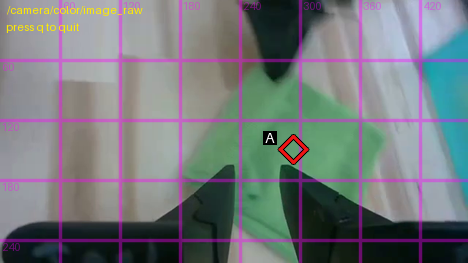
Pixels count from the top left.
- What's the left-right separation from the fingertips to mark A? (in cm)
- 4.6 cm to the right
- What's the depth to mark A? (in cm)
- about 22.9 cm
